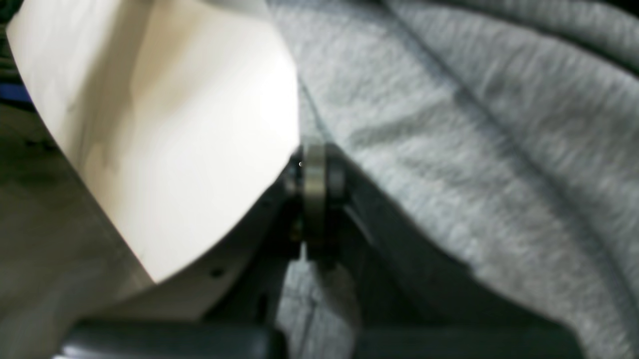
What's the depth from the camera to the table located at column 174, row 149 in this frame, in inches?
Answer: ~7.6 inches.
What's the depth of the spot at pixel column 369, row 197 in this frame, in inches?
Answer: ~3.4 inches.
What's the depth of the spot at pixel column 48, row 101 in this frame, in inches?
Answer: ~12.7 inches.
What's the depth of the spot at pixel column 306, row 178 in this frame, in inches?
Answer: ~3.6 inches.
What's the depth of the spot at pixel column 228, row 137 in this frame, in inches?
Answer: ~6.5 inches.
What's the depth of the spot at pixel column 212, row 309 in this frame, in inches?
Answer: ~1.9 inches.
